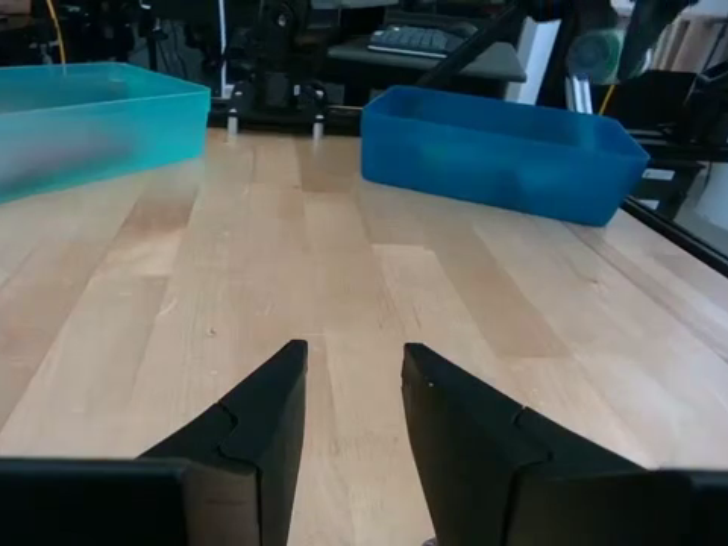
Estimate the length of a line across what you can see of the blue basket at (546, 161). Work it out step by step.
Real size ≈ 24.7 cm
Opposite edges: (362, 128), (639, 178)
Size in the image = √((639 - 362)² + (178 - 128)²) = 281 px
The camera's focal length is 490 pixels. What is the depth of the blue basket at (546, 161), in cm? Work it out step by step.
Distance from the camera = focal length · real size / size in the image = 490 · 24.7 / 281 = 43.1 cm
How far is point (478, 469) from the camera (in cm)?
6.8
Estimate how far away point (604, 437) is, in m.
0.23
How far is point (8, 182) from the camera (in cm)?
38.5
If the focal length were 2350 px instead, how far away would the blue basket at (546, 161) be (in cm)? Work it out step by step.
Distance from the camera = focal length · real size / size in the image = 2350 · 24.7 / 281 = 206.6 cm
